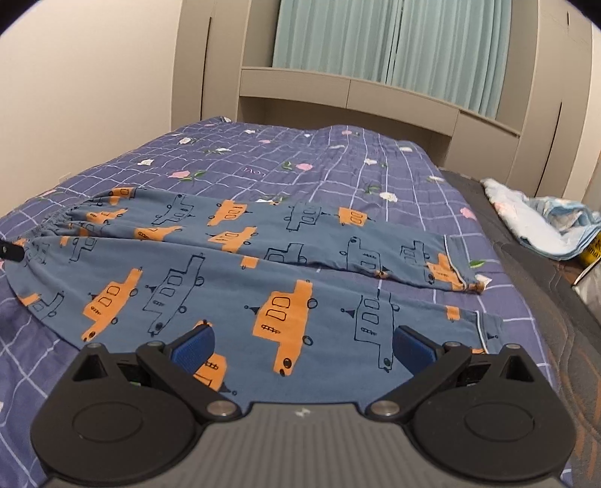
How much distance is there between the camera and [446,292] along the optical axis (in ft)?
0.997

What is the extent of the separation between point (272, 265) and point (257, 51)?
76.51 inches

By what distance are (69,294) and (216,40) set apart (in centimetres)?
187.2

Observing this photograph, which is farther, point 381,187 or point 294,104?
point 294,104

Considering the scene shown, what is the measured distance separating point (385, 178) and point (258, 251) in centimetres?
46.2

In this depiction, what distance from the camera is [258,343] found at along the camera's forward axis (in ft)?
0.695

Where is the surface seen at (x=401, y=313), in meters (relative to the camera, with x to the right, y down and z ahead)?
(0.097, 0.052, 0.260)

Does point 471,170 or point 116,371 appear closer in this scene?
point 116,371

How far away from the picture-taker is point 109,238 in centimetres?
29.2

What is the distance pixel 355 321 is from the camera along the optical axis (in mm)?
242

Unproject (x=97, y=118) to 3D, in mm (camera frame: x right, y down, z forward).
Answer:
(-1132, -788, 1072)

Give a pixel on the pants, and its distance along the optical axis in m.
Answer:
[263, 263], 0.278 m

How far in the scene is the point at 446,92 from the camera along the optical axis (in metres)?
1.583

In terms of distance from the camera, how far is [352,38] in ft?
5.052

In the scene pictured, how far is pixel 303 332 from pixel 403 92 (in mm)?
1628

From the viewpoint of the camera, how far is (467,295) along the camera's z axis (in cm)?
30.1

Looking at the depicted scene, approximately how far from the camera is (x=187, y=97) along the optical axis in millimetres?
1584

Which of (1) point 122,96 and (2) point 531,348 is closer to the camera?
(2) point 531,348
